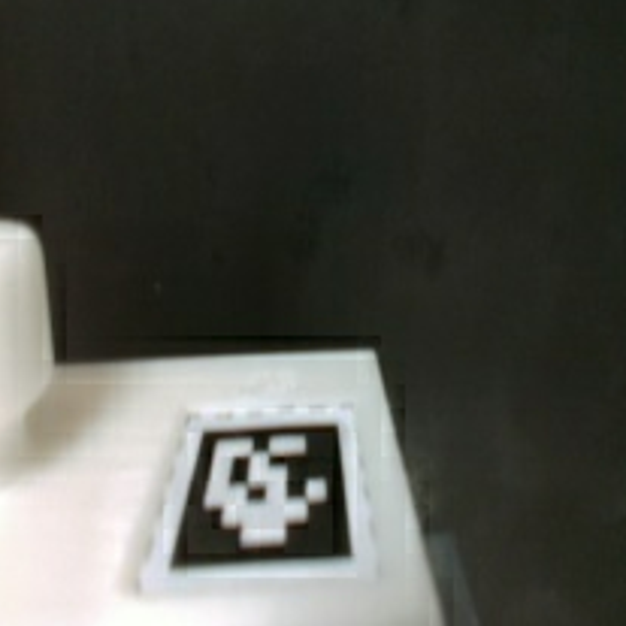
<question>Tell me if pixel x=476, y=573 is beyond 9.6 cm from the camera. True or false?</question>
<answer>True.</answer>
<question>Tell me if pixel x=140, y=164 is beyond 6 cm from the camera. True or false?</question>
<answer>True.</answer>
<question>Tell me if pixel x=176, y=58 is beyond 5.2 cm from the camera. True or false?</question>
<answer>True.</answer>
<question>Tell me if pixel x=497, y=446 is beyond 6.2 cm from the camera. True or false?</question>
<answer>True.</answer>
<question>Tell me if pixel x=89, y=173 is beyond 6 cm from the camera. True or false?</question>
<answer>True.</answer>
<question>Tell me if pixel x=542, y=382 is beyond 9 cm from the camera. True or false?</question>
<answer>True.</answer>
